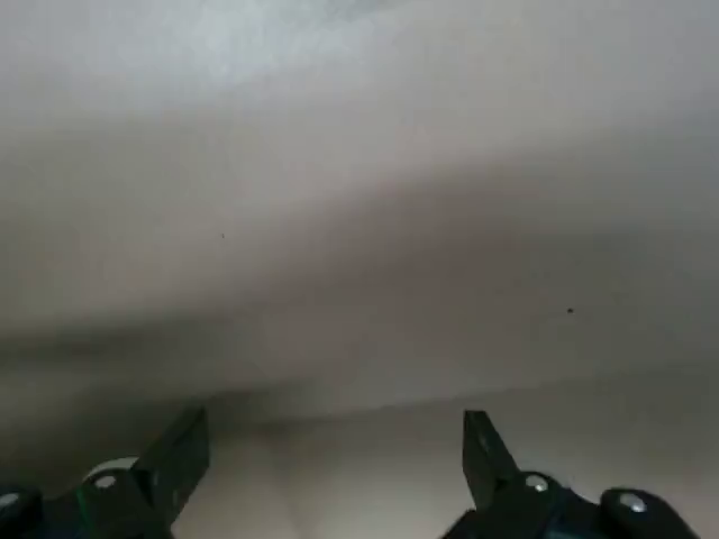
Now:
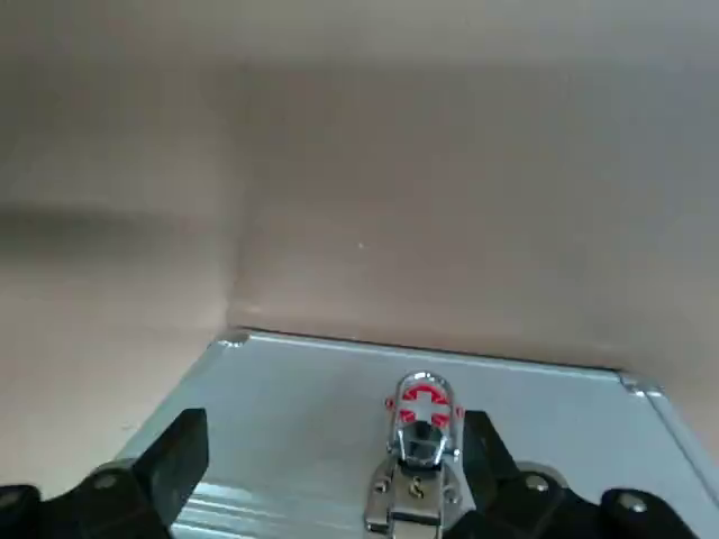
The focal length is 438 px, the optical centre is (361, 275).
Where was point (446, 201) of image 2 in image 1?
[427, 471]
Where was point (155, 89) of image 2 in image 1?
[231, 445]
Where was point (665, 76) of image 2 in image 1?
[529, 388]
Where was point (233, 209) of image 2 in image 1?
[294, 498]
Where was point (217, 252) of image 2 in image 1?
[290, 524]
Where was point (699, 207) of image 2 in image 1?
[584, 446]
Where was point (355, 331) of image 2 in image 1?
out of view
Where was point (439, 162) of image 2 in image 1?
[415, 452]
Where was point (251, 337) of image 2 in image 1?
out of view
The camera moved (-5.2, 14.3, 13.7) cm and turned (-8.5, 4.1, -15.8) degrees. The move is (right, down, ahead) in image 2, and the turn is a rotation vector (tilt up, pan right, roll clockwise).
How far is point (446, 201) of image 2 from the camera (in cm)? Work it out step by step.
Match in image 1: (427, 471)
Lens distortion: small
Corrected for the turn = (427, 471) rotated by (8.5, -4.1, 15.8) degrees = (349, 403)
Parallax in y = 403 - 201 = 202 px
Pixels from centre = 403 - 275 = 128 px
Depth = (focal length * move down - pixels from centre * move ahead) / parallax = (438 * 14.3 - 128 * 13.7) / 202 = (6263.4 - 1753.6) / 202 = 4509.8 / 202 = 22.3 cm
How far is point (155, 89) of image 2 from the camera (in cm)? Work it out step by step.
Match in image 1: (231, 445)
Lens distortion: small
Corrected for the turn = (231, 445) rotated by (8.5, -4.1, 15.8) degrees = (170, 333)
Parallax in y = 333 - 89 = 244 px
Pixels from centre = 333 - 275 = 58 px
Depth = (focal length * move down - pixels from centre * move ahead) / parallax = (438 * 14.3 - 58 * 13.7) / 244 = (6263.4 - 794.6) / 244 = 5468.8 / 244 = 22.4 cm
